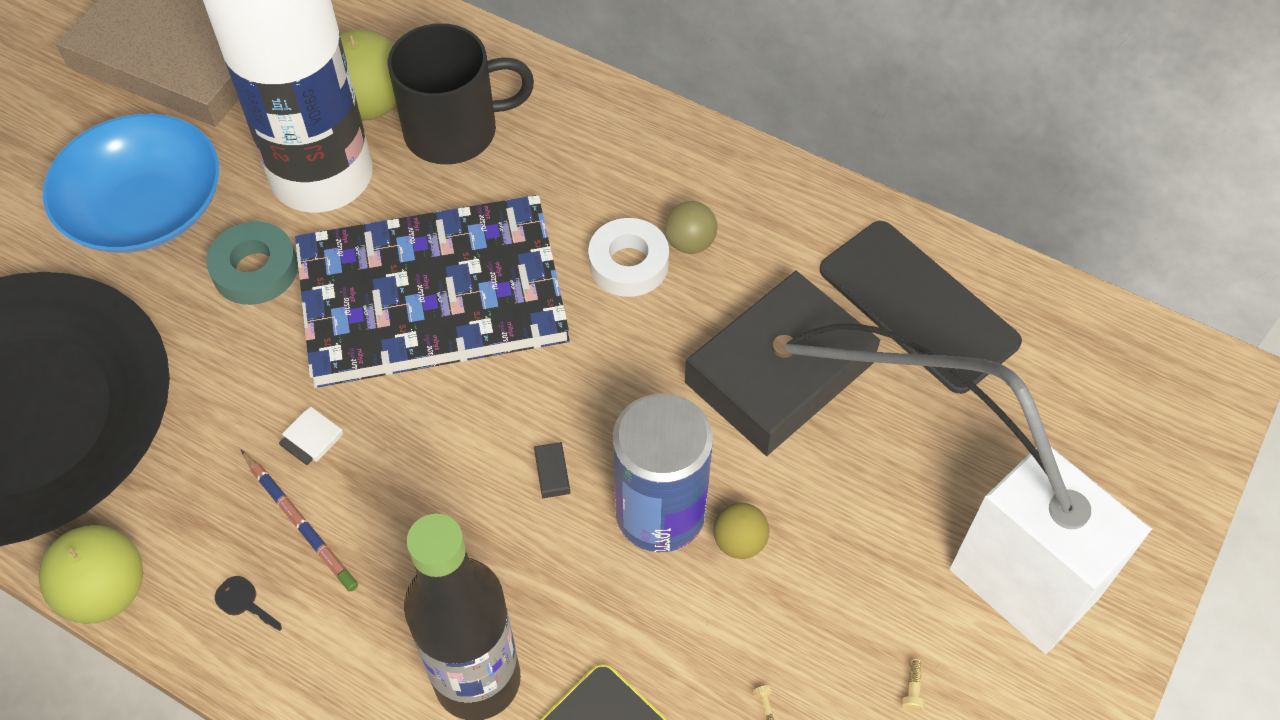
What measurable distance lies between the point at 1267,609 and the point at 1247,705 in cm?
13.1

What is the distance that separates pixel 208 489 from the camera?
3.352 feet

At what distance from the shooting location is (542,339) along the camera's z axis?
42.53 inches

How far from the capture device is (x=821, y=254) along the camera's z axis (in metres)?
1.13

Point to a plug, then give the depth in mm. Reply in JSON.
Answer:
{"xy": [310, 436], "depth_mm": 1036}

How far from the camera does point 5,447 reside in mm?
1035

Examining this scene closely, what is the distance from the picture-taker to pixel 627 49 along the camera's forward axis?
1580 millimetres

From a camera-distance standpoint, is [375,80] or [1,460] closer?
[1,460]

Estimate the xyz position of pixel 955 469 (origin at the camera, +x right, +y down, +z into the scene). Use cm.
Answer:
(23.5, 8.2, 103.1)

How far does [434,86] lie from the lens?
120.9 centimetres

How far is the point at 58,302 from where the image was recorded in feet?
3.58

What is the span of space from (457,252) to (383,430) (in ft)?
0.53

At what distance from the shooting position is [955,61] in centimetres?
133.4

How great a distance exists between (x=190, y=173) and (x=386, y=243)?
7.55 inches

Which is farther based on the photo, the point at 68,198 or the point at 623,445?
the point at 68,198

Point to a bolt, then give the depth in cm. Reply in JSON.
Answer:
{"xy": [914, 688], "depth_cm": 93.2}

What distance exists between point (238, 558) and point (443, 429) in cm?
17.5

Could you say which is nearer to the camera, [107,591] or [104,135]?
[107,591]

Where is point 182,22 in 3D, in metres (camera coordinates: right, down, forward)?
(-0.406, -0.300, 1.228)
